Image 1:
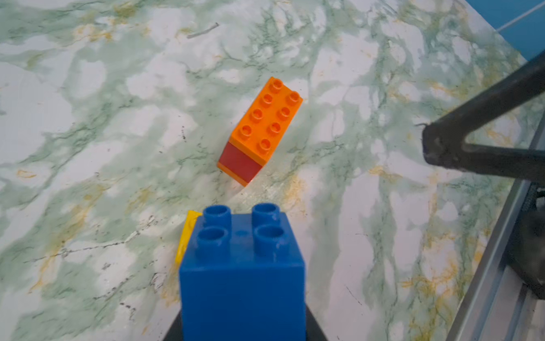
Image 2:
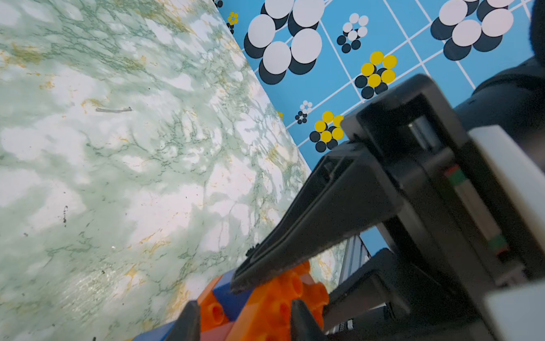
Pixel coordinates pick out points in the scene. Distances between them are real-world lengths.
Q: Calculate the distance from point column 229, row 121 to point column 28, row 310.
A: My estimate is 14.3 inches.
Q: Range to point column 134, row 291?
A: The camera is 7.8 inches from point column 134, row 291.
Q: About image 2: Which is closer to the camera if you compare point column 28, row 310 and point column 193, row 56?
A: Point column 28, row 310 is the nearer one.
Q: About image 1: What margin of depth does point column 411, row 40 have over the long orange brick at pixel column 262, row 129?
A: I'd say 8.5 inches.
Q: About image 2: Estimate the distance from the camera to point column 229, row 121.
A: That's 18.2 inches.
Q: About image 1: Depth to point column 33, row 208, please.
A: It's about 6.8 inches away.
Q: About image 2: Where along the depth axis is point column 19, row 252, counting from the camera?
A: Roughly 5.8 inches from the viewpoint.
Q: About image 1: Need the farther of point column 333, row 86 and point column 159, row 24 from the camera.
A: Farther: point column 333, row 86
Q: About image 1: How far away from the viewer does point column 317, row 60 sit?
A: It's roughly 12.9 inches from the lens.
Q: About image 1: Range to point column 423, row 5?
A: The camera is 18.2 inches from point column 423, row 5.
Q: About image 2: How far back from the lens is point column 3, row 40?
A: The depth is 7.5 inches.
